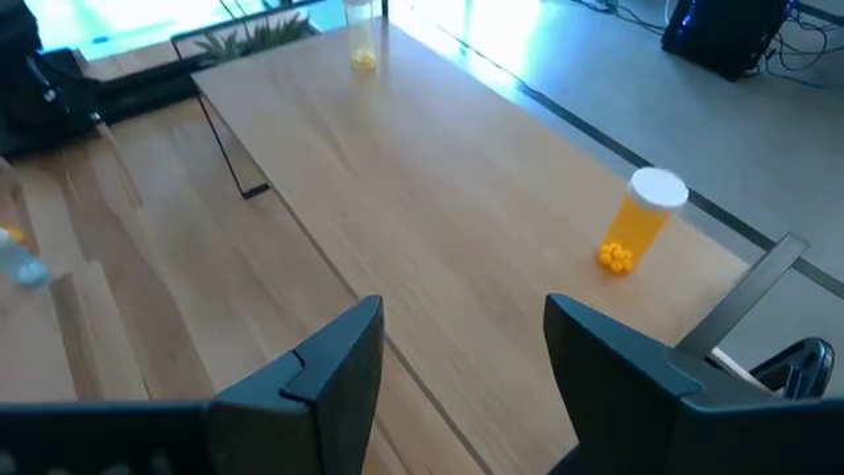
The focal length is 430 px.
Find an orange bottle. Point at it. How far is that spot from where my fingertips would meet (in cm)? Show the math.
Where the fingertips would meet: at (472, 311), depth ≈ 10.9 cm
Orange bottle: at (637, 217), depth ≈ 21.2 cm
Ahead = object depth - fingertip depth = 21.2 - 10.9 = 10.3 cm
Right of the fingertips ≈ 9.2 cm
Down from the fingertips ≈ -2.9 cm
Straight-line distance = √(ahead² + right² + down²) = √(10.3² + 9.2² + (-2.9)²) = 14.1 cm
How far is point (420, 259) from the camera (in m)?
0.25
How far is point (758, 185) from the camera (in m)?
1.72
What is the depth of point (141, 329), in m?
0.37
